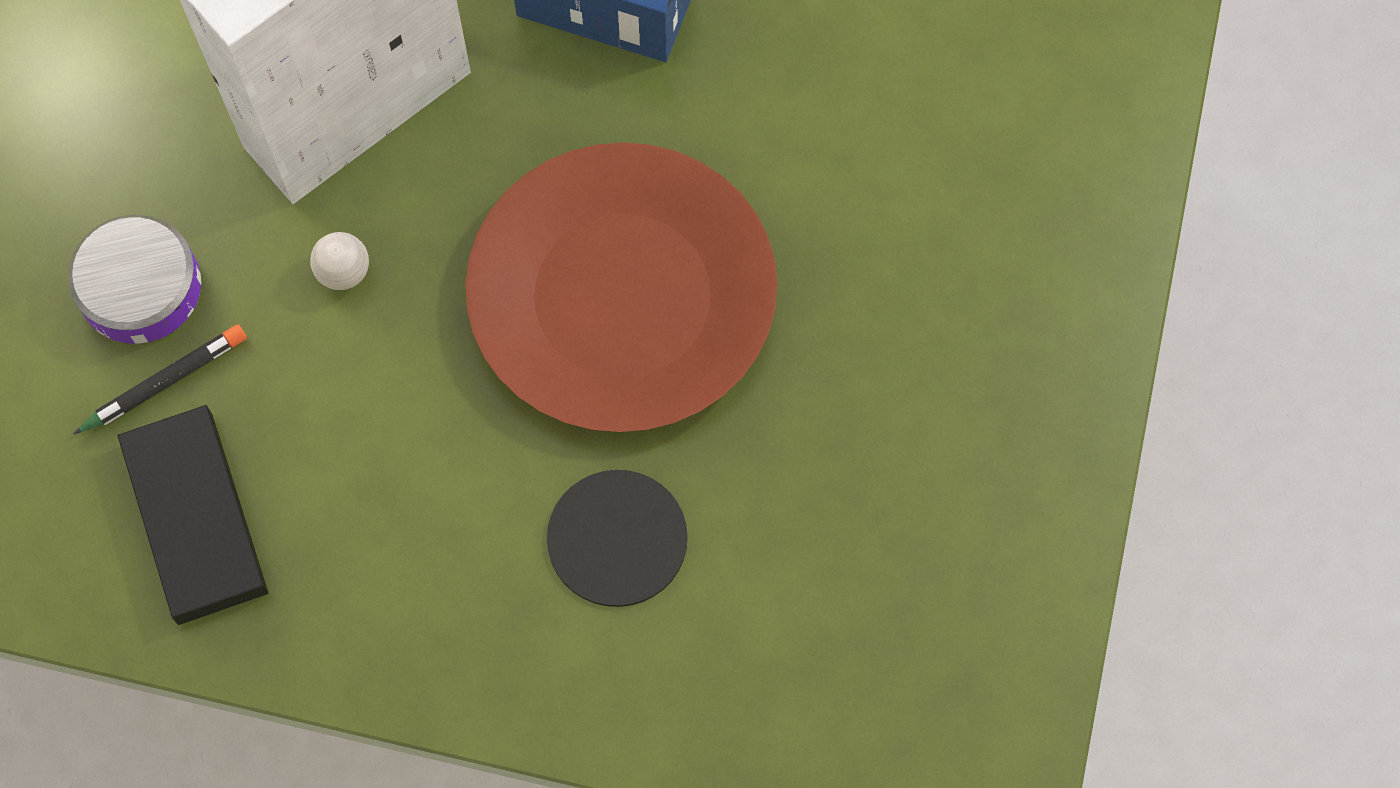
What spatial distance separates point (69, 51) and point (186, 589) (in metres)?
0.422

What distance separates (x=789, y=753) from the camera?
1.473 meters

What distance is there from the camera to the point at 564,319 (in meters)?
1.568

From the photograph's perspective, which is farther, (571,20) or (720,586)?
(571,20)

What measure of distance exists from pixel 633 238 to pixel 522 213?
0.079 m

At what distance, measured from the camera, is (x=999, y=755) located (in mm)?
1473

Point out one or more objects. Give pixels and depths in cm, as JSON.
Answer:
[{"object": "can", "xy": [134, 279], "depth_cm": 154.4}, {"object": "plate", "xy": [621, 287], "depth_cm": 157.6}]

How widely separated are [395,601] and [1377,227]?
4.603 ft

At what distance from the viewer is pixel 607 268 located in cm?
158.1

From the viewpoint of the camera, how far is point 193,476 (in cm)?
151.2

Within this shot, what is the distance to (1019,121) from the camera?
162.3 cm

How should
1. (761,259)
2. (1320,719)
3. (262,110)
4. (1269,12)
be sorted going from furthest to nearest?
(1269,12) → (1320,719) → (761,259) → (262,110)

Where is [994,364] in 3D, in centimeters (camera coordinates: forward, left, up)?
(156.2, -20.2, 2.0)

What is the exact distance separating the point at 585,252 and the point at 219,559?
32.6cm

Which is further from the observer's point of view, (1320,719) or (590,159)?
(1320,719)

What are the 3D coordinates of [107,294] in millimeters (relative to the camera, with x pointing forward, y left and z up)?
(1540, 401, 67)

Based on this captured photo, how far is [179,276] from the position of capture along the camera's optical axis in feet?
5.067

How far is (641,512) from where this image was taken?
1.522m
